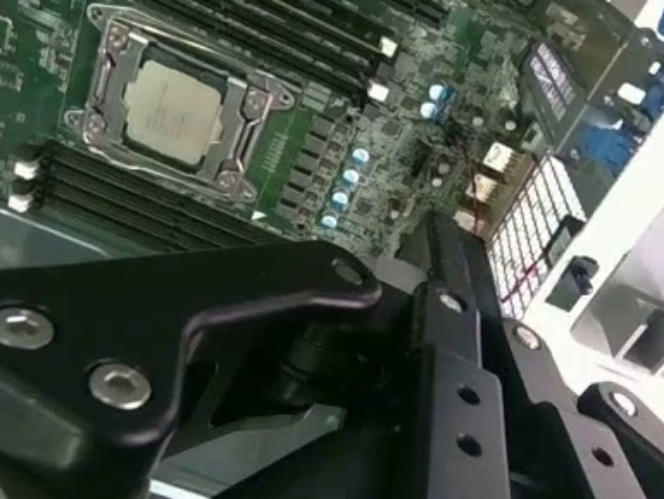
Operator: How far is point x=545, y=354 from where the picture was taken? Round it.
Robot: Approximately 5 inches.
Operator: How far from the camera would you say point x=514, y=378 is? Round it.
Robot: Approximately 4 inches.
Operator: Point x=482, y=380 — depth? Round it.
Robot: Approximately 4 inches.
Operator: In the actual world, point x=373, y=304 is how far from point x=66, y=361? Round it.
Robot: Approximately 2 inches.
Operator: Does point x=373, y=304 appear closer to the camera than point x=335, y=35 in this picture? True or false?
Robot: True.
